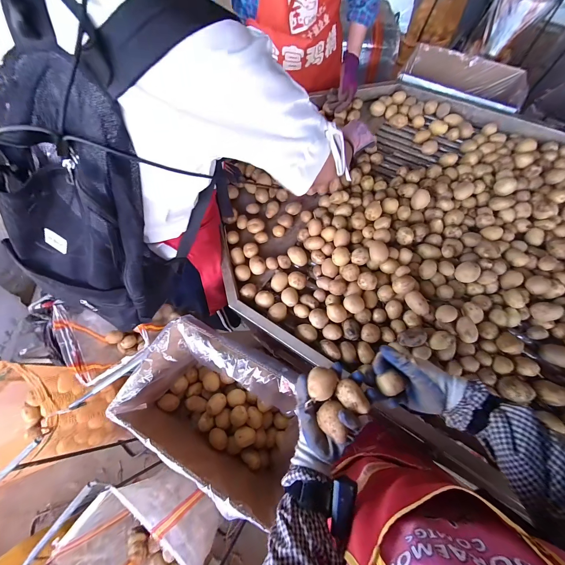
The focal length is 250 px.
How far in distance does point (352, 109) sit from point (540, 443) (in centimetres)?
92.8

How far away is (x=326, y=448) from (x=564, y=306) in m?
0.56

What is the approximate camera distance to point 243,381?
0.55 m

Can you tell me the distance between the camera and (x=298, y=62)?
2.524ft

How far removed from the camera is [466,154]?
26.96 inches

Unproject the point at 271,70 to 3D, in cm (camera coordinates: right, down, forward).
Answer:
(-1.5, -28.3, 33.7)

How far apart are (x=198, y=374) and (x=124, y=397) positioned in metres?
0.23

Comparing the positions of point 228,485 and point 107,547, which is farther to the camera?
point 107,547

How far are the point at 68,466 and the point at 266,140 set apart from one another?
1672 millimetres

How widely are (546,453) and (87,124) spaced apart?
26.84 inches

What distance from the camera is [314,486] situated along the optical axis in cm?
38.2

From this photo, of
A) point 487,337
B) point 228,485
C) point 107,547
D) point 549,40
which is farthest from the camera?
point 549,40

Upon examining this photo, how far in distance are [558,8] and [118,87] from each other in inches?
70.55

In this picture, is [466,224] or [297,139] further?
[466,224]

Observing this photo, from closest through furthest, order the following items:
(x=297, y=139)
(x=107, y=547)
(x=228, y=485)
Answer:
(x=297, y=139) < (x=228, y=485) < (x=107, y=547)

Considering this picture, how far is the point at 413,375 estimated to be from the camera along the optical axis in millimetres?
397

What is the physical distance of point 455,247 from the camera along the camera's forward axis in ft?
1.96

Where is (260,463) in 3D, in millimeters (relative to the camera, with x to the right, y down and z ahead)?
(-55, 460, 643)

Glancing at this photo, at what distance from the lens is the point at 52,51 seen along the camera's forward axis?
269 mm

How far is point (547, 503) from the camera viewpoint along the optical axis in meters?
0.29

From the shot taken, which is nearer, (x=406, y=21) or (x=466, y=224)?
(x=466, y=224)

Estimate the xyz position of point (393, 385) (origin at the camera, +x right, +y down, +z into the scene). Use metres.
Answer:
(0.176, 0.164, 0.402)

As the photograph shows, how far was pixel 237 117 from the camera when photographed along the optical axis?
36.7 centimetres
